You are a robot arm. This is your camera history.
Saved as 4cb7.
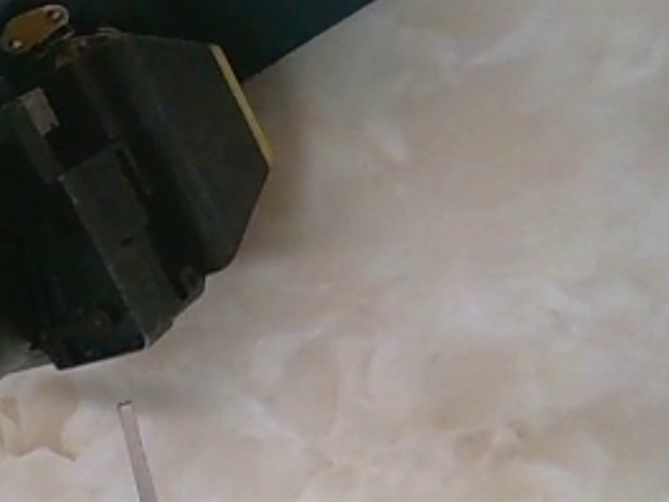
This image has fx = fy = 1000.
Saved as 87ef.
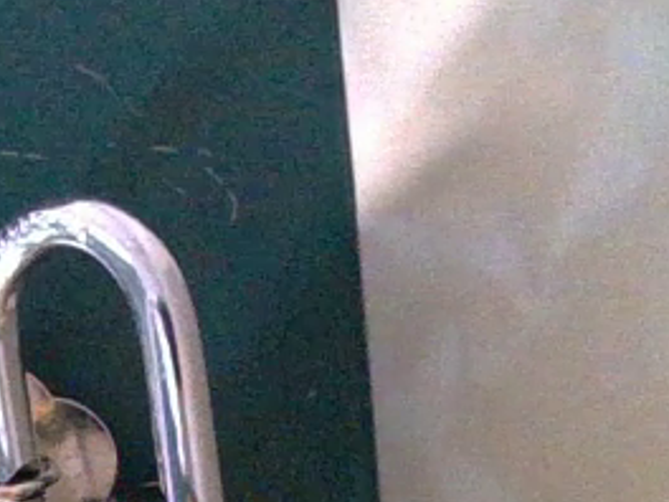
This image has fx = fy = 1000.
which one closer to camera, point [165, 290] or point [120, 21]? Point [165, 290]
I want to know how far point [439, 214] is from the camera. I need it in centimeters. Approximately 10.3cm
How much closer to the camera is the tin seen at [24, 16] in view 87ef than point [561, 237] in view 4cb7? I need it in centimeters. 13.7cm
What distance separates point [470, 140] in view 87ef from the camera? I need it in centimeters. Approximately 9.9cm
